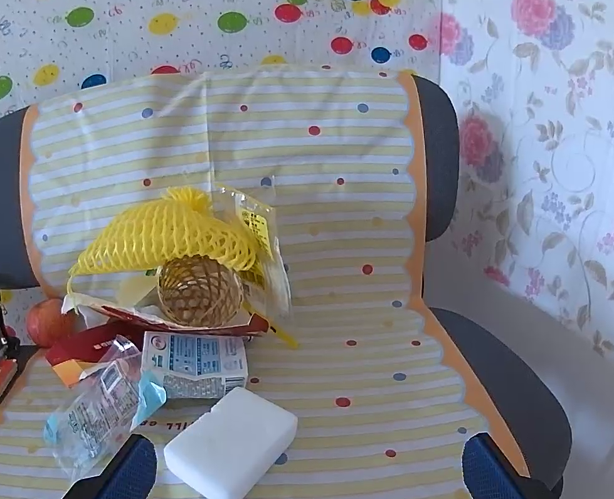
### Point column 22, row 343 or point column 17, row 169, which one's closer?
Point column 17, row 169.

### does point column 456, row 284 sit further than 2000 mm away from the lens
Nope.

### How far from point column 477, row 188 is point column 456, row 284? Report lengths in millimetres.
240 mm.

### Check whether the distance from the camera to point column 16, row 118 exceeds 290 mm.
Yep.

